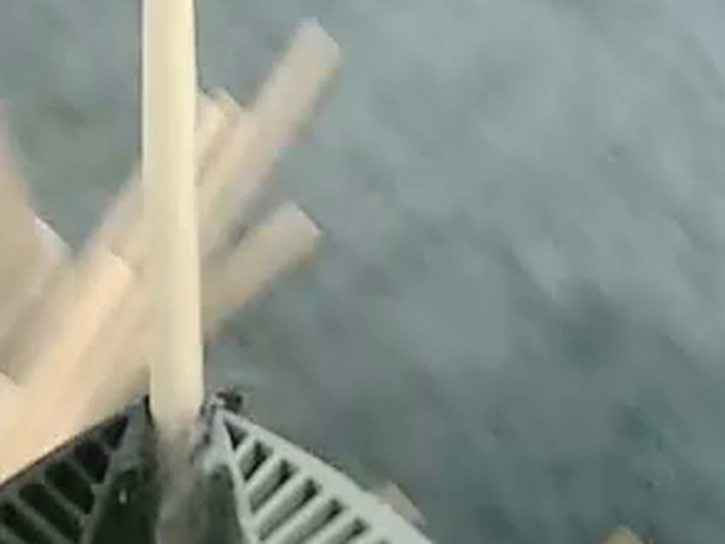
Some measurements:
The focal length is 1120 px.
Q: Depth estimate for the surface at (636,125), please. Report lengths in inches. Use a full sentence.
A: The z-distance from the camera to the surface at (636,125) is 12.2 in.
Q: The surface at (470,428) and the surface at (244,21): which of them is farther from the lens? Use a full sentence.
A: Comparing how far the surface at (470,428) and the surface at (244,21) are from the camera, the farther is the surface at (244,21).
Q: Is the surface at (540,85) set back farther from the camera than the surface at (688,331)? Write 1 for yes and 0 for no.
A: 1
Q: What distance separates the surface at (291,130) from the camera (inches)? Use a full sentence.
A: Measured from the camera, the surface at (291,130) is 12.3 in away.
